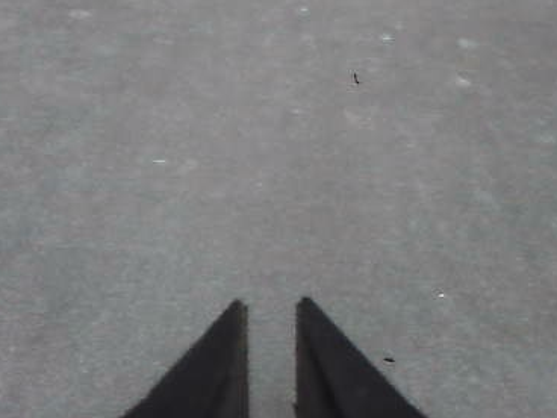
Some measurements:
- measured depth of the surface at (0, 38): 471 mm
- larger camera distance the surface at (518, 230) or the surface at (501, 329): the surface at (518, 230)
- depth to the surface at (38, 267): 298 mm
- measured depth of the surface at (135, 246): 314 mm
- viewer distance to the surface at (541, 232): 351 mm
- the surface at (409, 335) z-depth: 287 mm
